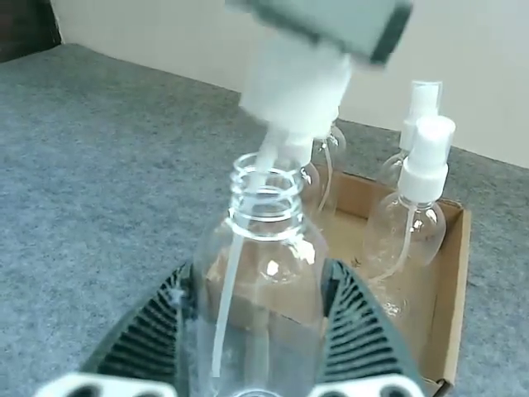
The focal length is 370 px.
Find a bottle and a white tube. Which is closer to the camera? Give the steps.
Bottle: at (270, 356), depth ≈ 11.7 cm
White tube: at (410, 208), depth ≈ 20.5 cm
Compare the depths: 11.7 < 20.5
Closer: bottle
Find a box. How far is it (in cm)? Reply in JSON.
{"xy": [438, 367], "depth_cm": 20.6}
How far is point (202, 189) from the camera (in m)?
0.371
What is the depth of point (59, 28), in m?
0.663
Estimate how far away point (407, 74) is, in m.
0.437
